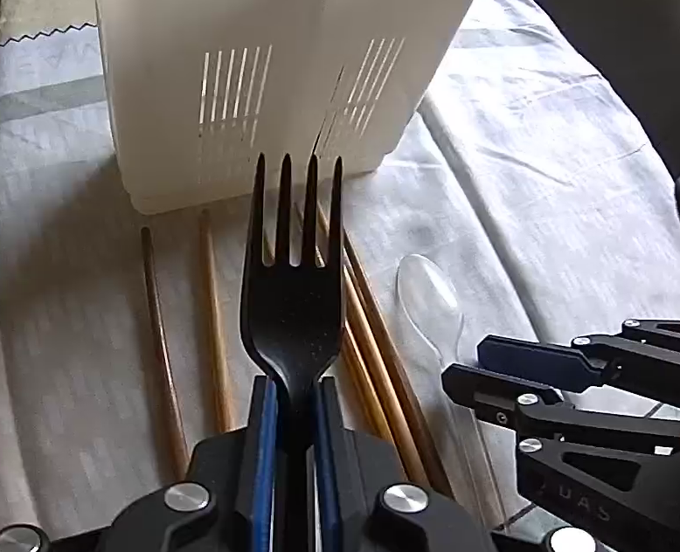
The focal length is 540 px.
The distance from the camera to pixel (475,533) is 2.8 inches.
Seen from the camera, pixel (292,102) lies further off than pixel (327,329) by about 2.7 inches.
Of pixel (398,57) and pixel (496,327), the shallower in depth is pixel (398,57).
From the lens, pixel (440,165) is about 11.6 inches away.
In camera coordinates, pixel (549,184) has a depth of 12.3 inches.
